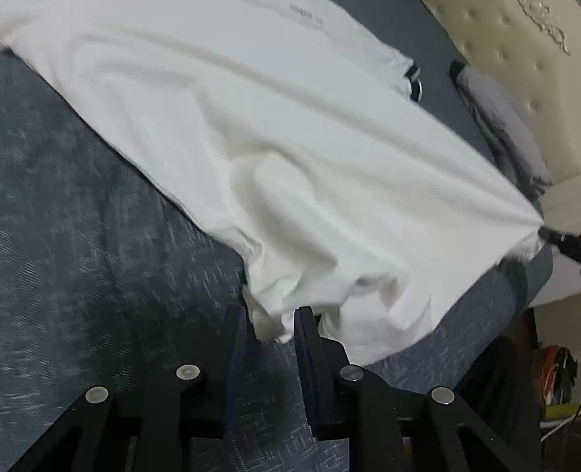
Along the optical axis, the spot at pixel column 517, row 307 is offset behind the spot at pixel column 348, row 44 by 59 mm.
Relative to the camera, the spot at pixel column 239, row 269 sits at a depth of 187 mm.
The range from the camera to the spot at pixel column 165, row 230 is 169 mm.
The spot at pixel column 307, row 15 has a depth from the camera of 340 mm.
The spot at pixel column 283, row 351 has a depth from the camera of 183 mm.
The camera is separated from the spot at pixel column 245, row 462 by 143 mm.
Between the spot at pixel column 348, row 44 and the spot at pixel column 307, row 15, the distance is 74 mm.
